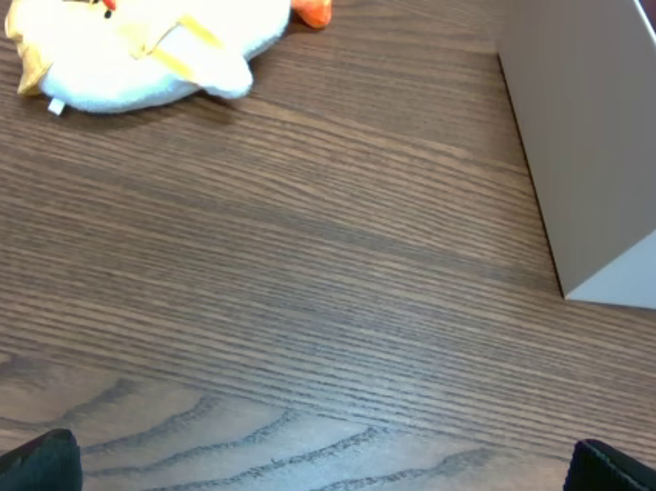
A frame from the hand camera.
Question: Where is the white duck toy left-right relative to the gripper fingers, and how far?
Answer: 90 millimetres left

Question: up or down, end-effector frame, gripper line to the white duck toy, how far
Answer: 65 millimetres up

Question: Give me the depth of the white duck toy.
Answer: 213 millimetres

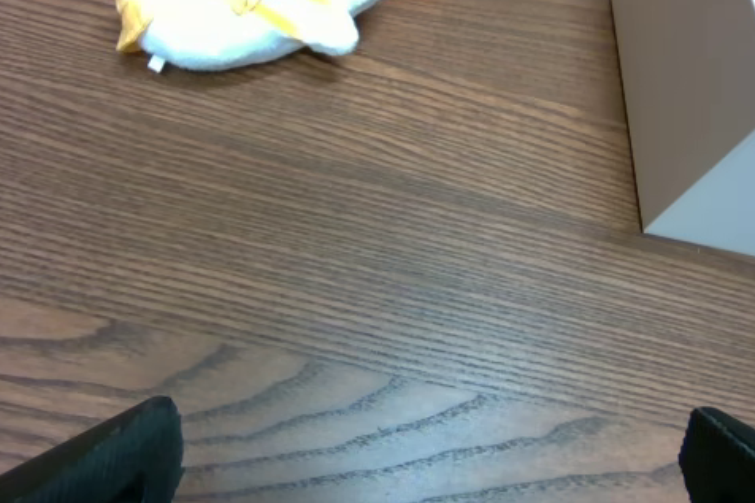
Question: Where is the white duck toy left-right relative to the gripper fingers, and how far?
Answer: 90 millimetres left

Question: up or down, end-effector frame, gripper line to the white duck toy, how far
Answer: 65 millimetres up

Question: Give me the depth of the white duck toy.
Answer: 213 millimetres

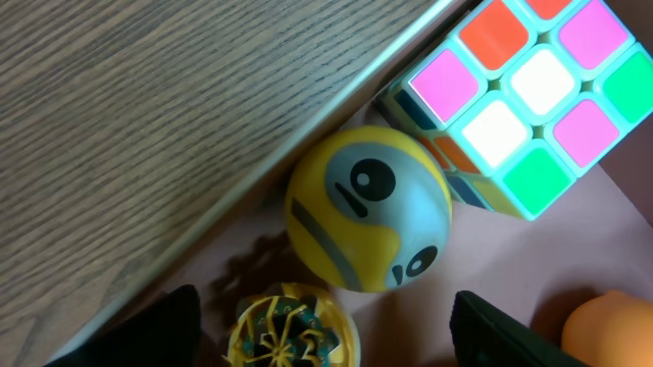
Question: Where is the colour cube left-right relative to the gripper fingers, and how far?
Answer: 56 millimetres right

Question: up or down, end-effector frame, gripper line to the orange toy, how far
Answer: 38 millimetres down

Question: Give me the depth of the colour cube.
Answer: 92 millimetres

